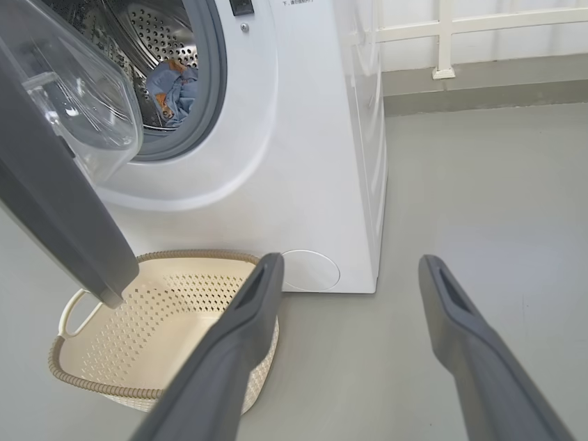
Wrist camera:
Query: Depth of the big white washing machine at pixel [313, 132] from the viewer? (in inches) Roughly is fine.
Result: around 15 in
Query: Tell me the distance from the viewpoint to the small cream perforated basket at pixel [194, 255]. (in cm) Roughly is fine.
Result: around 56 cm
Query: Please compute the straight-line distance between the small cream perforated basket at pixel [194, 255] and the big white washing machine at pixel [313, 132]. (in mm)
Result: around 300 mm
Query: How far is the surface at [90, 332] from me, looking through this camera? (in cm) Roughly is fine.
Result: around 54 cm
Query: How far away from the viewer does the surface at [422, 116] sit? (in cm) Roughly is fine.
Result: around 102 cm
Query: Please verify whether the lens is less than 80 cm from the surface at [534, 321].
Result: yes
